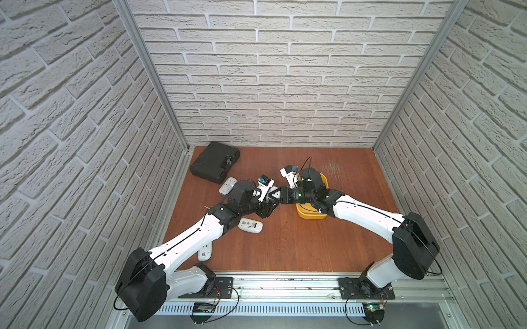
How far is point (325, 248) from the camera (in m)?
0.856
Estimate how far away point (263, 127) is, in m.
1.159
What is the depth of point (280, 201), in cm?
73.9
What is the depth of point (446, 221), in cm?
76.4
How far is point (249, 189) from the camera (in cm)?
61.1
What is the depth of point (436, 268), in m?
0.813
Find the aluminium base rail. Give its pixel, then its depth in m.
(291, 294), 0.752 m
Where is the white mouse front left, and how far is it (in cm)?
(205, 254), 81.5 cm
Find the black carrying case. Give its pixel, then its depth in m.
(212, 164), 1.070 m
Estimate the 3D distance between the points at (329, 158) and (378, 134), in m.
0.328
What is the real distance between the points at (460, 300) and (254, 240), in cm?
79.0
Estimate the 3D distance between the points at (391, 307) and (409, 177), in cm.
56.8
